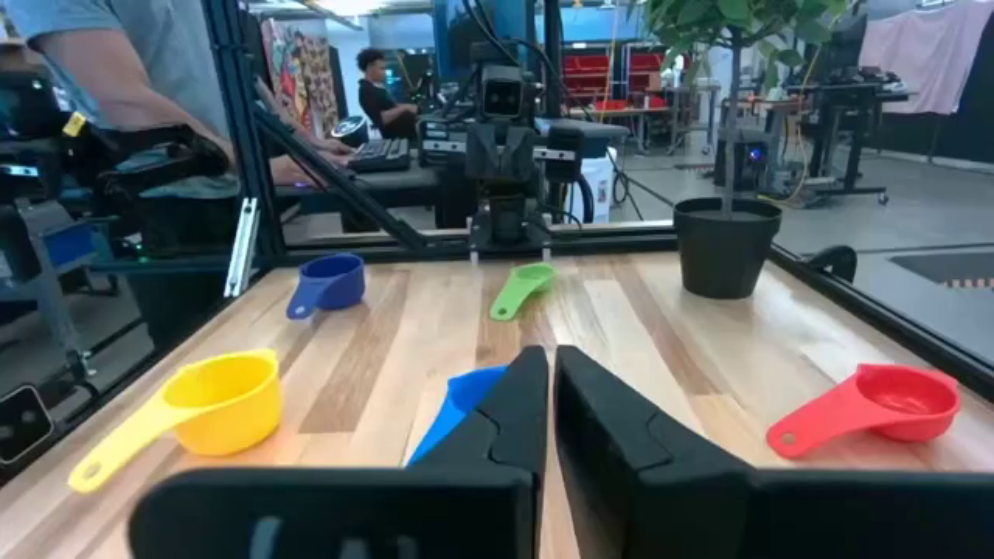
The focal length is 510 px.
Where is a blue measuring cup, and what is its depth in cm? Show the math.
Position in the image: (333, 277)
Endpoints: (294, 293), (364, 274)
Apparent span = sqrt((364 - 294)^2 + (293 - 274)^2) = 73 px
Real span: about 8.5 cm
Depth = focal length * real span / apparent span = 510 * 8.5 / 73 = 59.4 cm
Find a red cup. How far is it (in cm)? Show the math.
Position in the image: (895, 401)
Endpoints: (787, 416), (958, 394)
Apparent span = sqrt((958 - 787)^2 + (416 - 394)^2) = 172 px
Real span: about 11.7 cm
Depth = focal length * real span / apparent span = 510 * 11.7 / 172 = 34.7 cm
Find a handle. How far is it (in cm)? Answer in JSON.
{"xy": [157, 416], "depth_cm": 33.7}
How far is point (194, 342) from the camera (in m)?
0.55
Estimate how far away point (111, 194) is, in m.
0.71
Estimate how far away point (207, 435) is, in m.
0.35
